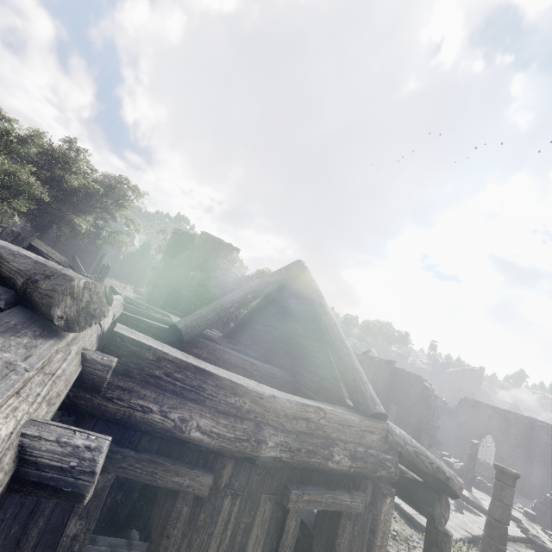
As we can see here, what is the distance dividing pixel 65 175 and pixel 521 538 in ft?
95.4

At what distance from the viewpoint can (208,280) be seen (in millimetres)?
20812

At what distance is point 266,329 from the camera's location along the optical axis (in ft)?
30.3

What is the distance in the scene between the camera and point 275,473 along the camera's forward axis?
3582mm

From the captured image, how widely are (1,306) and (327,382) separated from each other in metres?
5.11

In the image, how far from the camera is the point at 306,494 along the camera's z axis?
359 cm

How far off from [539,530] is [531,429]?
15678 millimetres

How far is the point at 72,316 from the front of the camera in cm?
217

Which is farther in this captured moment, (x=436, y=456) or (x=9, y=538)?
(x=436, y=456)

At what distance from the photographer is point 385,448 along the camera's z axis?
4402mm

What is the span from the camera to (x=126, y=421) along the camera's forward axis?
2861 millimetres

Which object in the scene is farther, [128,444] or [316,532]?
[316,532]

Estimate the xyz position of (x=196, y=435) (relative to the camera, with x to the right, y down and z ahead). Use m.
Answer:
(-0.89, 1.78, 3.09)

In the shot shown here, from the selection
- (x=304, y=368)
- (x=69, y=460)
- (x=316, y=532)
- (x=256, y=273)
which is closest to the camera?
(x=69, y=460)

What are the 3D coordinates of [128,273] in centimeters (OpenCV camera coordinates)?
(-2904, -42, 5419)

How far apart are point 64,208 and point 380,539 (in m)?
18.5

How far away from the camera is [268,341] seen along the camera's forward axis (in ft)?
28.5

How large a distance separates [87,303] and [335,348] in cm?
461

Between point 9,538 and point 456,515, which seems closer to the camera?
point 9,538

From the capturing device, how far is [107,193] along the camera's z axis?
18344 millimetres

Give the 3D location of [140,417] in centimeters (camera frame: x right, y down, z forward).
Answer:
(-142, 148, 288)

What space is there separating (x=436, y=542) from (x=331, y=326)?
419 cm

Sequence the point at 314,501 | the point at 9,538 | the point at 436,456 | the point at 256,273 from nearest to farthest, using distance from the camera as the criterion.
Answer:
the point at 9,538 → the point at 314,501 → the point at 256,273 → the point at 436,456
